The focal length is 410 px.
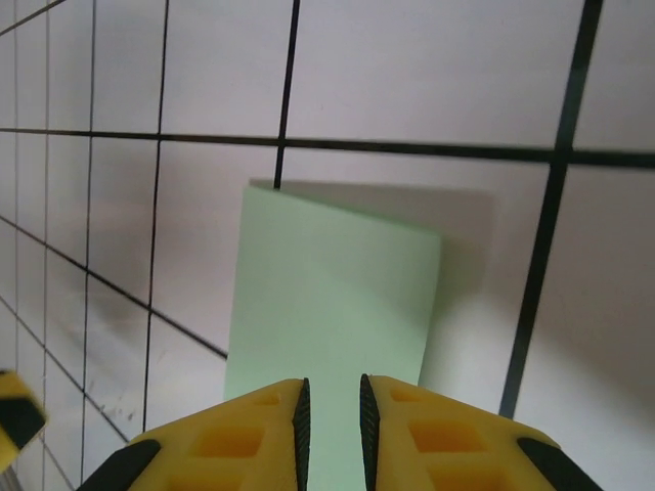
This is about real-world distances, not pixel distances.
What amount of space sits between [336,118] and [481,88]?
0.167 ft

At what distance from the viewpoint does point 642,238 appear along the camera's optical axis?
0.088m

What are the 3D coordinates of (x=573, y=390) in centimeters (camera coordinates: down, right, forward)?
(3.4, 6.0, 9.8)

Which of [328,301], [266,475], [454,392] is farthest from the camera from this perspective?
[328,301]

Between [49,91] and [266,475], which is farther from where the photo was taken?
[49,91]

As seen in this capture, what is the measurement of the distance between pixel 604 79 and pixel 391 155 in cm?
5.7

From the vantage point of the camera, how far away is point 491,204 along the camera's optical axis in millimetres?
109

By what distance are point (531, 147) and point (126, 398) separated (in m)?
0.279

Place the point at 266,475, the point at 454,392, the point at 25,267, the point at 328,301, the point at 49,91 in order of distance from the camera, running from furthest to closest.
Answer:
the point at 25,267, the point at 49,91, the point at 328,301, the point at 454,392, the point at 266,475

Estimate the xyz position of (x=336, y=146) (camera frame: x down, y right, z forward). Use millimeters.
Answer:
(-36, 3, 142)

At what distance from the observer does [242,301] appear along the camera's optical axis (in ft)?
0.593

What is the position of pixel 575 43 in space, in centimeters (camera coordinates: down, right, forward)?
(-4.9, 5.9, 9.4)

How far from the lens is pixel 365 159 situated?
135mm

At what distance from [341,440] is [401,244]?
7.6 centimetres

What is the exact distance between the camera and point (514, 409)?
107 millimetres

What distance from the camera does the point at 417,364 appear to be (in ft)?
0.412

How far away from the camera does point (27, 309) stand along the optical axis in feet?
1.369

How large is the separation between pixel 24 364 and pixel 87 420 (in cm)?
18.5

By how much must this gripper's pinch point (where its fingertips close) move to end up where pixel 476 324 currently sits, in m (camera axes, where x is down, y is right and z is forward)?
(-0.013, 0.040, 0.020)

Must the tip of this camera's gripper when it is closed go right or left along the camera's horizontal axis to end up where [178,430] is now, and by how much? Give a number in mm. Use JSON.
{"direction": "left", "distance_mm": 27}

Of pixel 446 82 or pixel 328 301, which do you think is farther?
pixel 328 301

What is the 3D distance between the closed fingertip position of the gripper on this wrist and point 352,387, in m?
0.052

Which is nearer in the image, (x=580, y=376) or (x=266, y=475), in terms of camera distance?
(x=266, y=475)

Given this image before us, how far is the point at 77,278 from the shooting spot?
1.041ft

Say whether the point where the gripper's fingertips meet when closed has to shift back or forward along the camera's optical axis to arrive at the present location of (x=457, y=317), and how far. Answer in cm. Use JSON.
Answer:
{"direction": "forward", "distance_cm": 2.3}

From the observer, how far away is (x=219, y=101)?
0.185 m

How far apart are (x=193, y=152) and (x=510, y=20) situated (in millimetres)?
151
